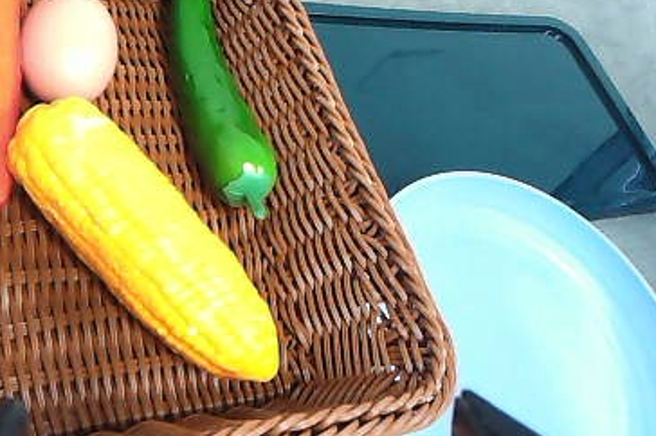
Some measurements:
Query: When adding a border on one side to centre the corn, which side gets the border, left or right?
Result: left
Query: The green pepper at pixel (217,92) is not as close as the pale egg at pixel (69,42) to which side edge of the photo, right or left?
Result: left
Query: Suppose the pale egg at pixel (69,42) stays put and the green pepper at pixel (217,92) is blown away from it. Would the green pepper at pixel (217,92) drift to the right in the photo?
Result: yes
Query: Which side of the photo is the corn not on, left or right?
Result: right
